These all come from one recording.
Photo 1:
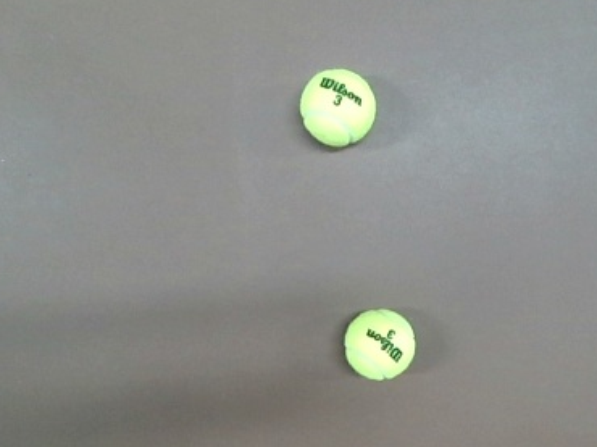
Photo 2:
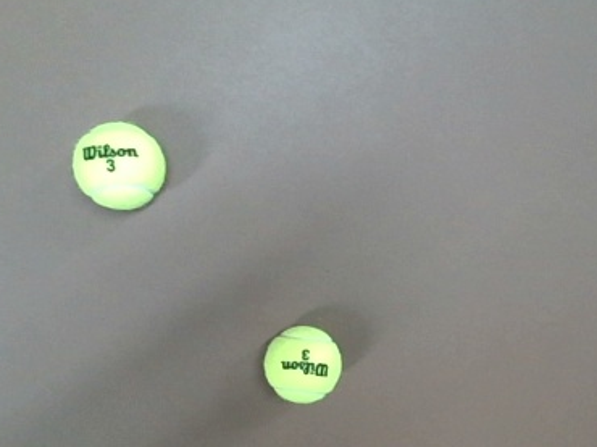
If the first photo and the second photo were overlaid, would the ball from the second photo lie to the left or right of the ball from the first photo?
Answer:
left
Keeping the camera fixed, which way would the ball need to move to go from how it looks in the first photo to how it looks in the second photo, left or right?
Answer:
left
